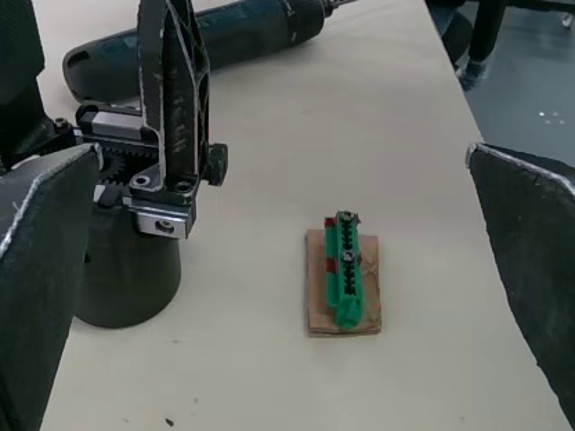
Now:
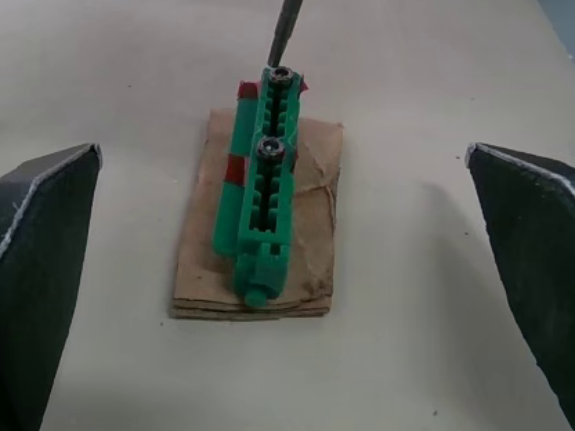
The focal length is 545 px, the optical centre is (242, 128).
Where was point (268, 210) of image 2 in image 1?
[351, 285]
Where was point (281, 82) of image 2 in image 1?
[348, 219]
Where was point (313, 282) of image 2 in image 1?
[373, 318]
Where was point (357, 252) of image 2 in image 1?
[391, 303]
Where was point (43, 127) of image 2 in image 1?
[219, 243]
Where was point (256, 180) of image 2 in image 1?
[343, 271]
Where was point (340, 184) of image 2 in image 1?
[380, 269]
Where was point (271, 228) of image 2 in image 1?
[353, 293]
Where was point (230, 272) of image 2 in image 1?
[334, 315]
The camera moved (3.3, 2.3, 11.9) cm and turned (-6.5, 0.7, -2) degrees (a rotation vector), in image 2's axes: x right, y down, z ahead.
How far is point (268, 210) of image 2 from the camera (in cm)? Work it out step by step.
In image 1: (351, 285)
Lens distortion: small
Corrected for the turn = (351, 285) rotated by (6.5, -0.7, 2) degrees = (337, 223)
Shift in x = 337 - 268 = 69 px
Pixels from centre = 337 - 242 = 95 px
Depth = (focal length * move right - pixels from centre * move ahead) / shift = (545 * 3.3 - 95 * 11.9) / 69 = (1798.5 - 1130.5) / 69 = 668 / 69 = 9.7 cm
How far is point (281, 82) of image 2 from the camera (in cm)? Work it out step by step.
In image 1: (348, 219)
Lens distortion: small
Corrected for the turn = (348, 219) rotated by (6.5, -0.7, 2) degrees = (338, 160)
Shift in y = 160 - 82 = 78 px
Pixels from centre = 160 - 128 = 32 px
Depth = (focal length * move down - pixels from centre * move ahead) / shift = (545 * 2.3 - 32 * 11.9) / 78 = (1253.5 - 380.8) / 78 = 872.7 / 78 = 11.2 cm
